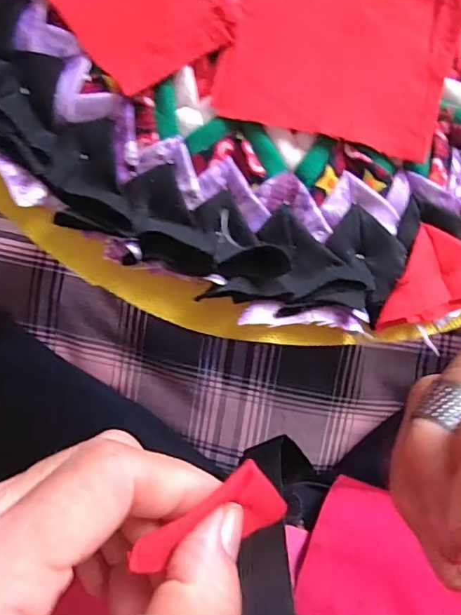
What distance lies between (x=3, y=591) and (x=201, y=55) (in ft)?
0.508

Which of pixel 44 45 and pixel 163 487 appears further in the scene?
pixel 44 45

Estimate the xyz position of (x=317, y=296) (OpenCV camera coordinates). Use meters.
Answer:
(0.028, -0.003, 0.167)

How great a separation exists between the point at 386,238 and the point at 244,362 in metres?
0.264

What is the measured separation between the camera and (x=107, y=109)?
0.171 metres

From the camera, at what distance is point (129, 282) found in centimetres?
18.0

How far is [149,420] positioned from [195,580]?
30.3cm

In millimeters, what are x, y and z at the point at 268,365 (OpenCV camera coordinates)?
(31, 47, 427)

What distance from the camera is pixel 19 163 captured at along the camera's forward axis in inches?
6.46

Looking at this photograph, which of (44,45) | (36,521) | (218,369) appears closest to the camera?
(36,521)

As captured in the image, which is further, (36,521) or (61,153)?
(61,153)

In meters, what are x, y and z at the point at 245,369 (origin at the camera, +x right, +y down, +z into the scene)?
(0.013, 0.050, 0.426)

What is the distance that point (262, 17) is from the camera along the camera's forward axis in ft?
0.549

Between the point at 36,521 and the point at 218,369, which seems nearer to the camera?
the point at 36,521

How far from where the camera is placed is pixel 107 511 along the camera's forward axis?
128 millimetres

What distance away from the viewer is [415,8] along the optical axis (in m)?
0.171

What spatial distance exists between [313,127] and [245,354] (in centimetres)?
27.2

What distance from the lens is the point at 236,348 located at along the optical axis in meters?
0.423

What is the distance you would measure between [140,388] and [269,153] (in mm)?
296

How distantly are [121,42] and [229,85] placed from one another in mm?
35

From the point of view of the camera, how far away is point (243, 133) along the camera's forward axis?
0.173 metres

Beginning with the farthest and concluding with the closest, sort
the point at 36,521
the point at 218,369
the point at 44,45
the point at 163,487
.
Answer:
the point at 218,369 > the point at 44,45 > the point at 163,487 > the point at 36,521

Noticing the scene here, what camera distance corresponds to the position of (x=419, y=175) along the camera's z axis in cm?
17.7
